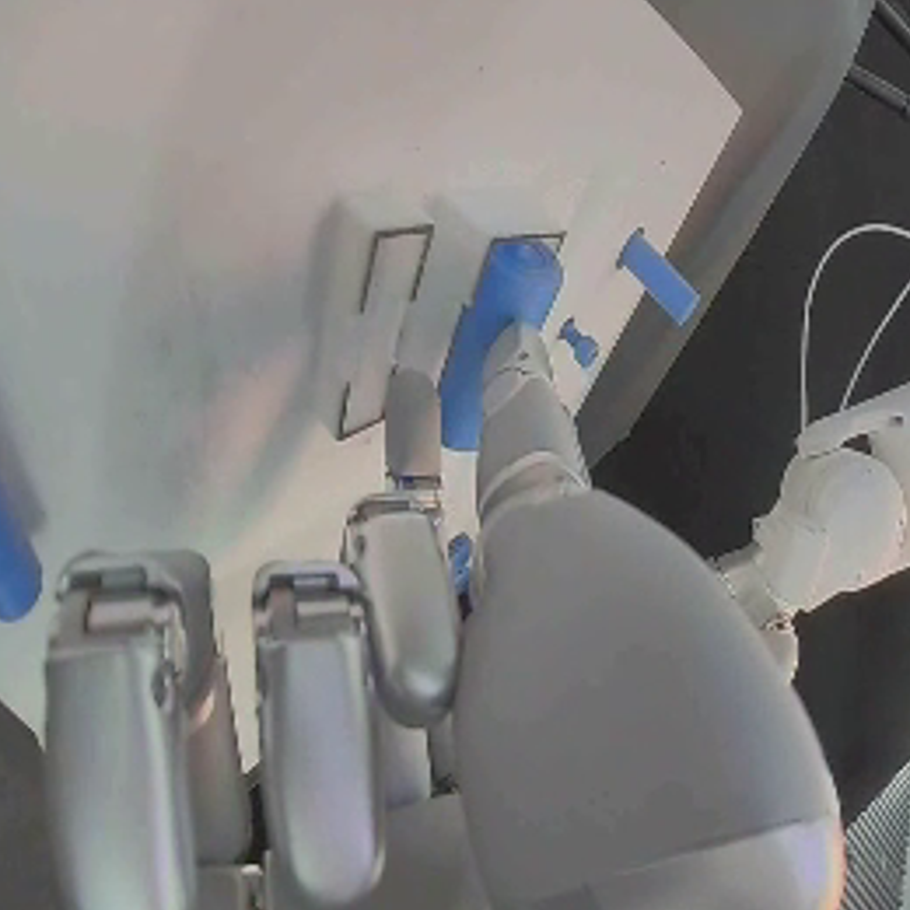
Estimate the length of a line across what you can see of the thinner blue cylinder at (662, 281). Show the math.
Real size ≈ 4.1 cm
Opposite edges: (627, 244), (692, 313)
Apparent size = √((692 − 627)² + (313 − 244)²) = 95 px
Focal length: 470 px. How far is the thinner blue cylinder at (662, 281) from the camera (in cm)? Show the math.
Distance from the camera = focal length × real size ÷ apparent size = 470 × 4.1 ÷ 95 = 20.3 cm
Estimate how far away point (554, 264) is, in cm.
12.9
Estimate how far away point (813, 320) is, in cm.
56.5
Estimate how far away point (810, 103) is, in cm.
35.2
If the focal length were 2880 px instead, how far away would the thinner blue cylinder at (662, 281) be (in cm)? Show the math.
Distance from the camera = focal length × real size ÷ apparent size = 2880 × 4.1 ÷ 95 = 124.3 cm
